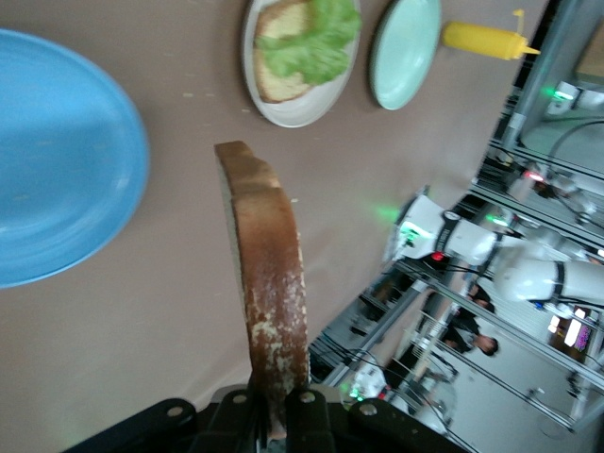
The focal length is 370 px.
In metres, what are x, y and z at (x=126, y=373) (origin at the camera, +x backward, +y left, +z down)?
(-0.502, 0.246, 0.197)

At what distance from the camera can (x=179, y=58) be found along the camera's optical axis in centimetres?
35.5

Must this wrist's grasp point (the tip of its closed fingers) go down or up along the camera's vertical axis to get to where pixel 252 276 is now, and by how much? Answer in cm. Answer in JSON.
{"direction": "up", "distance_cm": 4.9}

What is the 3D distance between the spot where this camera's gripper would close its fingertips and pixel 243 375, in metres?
0.681

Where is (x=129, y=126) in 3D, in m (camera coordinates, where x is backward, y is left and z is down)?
(-0.330, 0.159, -0.094)

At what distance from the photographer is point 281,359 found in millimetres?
115

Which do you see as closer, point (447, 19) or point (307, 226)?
point (307, 226)

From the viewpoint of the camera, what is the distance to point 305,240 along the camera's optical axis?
28.35 inches

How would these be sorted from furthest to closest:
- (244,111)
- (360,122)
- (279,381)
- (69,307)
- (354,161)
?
(354,161) > (360,122) > (244,111) > (69,307) > (279,381)

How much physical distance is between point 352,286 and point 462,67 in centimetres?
66.2

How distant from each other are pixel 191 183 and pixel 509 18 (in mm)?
1093

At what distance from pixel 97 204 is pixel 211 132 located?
0.148m

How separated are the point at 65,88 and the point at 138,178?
0.320 ft

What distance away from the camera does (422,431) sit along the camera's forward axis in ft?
0.320

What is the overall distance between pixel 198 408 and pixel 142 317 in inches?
12.55

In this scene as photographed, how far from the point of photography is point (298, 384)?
0.402 feet

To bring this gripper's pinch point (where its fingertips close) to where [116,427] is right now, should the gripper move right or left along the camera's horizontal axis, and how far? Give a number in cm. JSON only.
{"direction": "left", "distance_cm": 4.3}

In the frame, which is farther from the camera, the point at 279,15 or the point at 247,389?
the point at 279,15

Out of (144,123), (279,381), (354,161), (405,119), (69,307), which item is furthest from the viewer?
(405,119)

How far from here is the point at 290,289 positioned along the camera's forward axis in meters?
0.110

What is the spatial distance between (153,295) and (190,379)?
23.3 centimetres

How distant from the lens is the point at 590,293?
87.7cm

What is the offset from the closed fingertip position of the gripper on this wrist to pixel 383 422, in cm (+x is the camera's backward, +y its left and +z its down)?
(6.2, -3.2, -0.9)

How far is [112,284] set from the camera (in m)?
0.417

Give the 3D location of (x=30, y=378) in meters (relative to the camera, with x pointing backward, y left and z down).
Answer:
(-0.390, 0.295, 0.160)

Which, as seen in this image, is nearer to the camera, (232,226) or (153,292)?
(232,226)

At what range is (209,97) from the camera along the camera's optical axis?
40.3 centimetres
